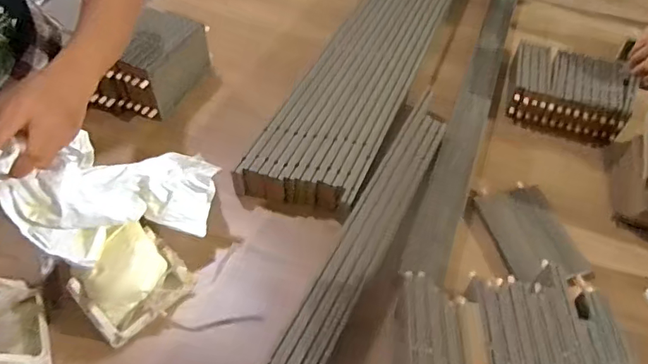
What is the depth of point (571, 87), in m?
0.835
